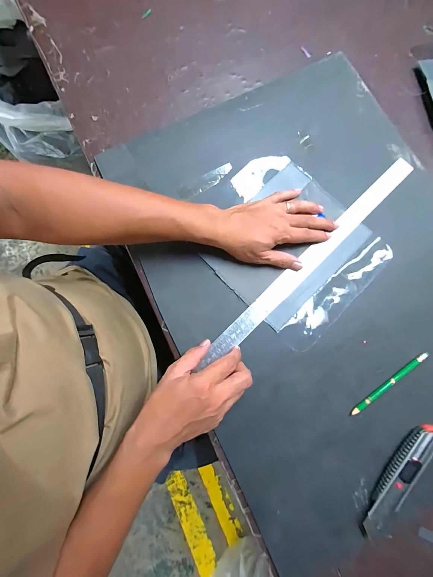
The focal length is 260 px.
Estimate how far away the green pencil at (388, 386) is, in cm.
35.8
